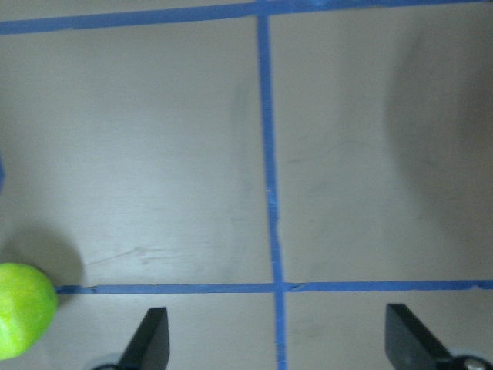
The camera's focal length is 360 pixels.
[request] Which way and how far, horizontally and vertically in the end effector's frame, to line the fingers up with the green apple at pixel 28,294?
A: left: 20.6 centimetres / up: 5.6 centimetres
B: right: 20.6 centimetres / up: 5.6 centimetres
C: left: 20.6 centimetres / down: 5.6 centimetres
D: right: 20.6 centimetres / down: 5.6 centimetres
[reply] C
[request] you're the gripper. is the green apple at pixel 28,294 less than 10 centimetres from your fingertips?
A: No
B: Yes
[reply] A
